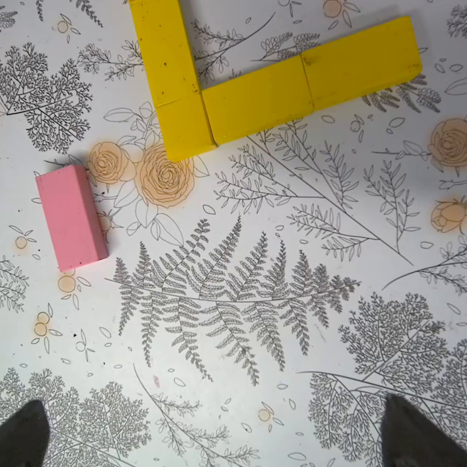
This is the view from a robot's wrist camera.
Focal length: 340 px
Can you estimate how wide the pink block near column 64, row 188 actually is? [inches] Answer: 1.3 inches.
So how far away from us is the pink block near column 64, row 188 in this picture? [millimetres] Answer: 220 millimetres.
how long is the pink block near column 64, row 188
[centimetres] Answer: 6.0 centimetres.
